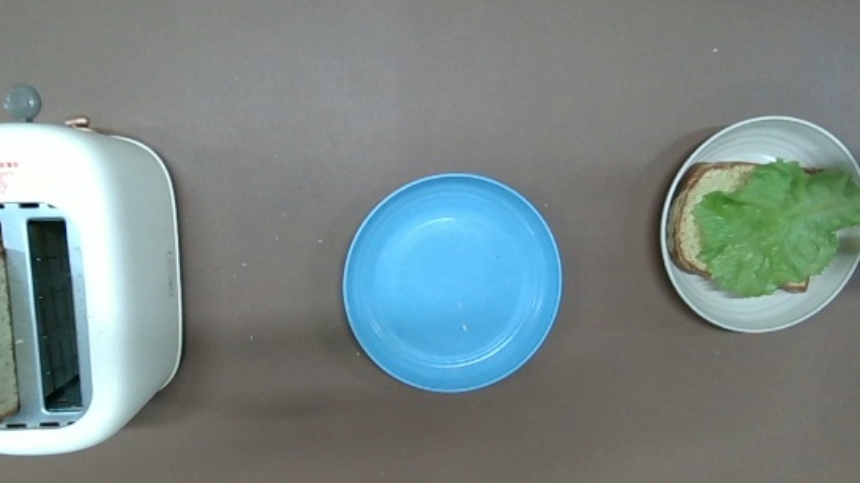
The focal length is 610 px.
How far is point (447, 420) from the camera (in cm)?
59.3
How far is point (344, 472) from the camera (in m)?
0.595
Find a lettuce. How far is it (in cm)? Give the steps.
Position in the image: (767, 232)
Opposite edges: (752, 172), (808, 276)
Apparent size = sqrt((808 - 752)**2 + (276 - 172)**2) = 118 px
Physical size ~ 10.8 cm
Depth = focal length * physical size / apparent size = 610 * 10.8 / 118 = 55.8 cm
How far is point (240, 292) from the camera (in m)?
0.565
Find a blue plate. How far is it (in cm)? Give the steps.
Position in the image: (455, 264)
Opposite edges: (452, 174), (452, 392)
Apparent size = 392 - 174 = 218 px
Physical size ~ 19.9 cm
Depth = focal length * physical size / apparent size = 610 * 19.9 / 218 = 55.7 cm
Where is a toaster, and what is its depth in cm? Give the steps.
Position in the image: (76, 199)
Opposite edges: (38, 123), (63, 452)
Apparent size = sqrt((63 - 38)**2 + (452 - 123)**2) = 330 px
Physical size ~ 21.7 cm
Depth = focal length * physical size / apparent size = 610 * 21.7 / 330 = 40.1 cm
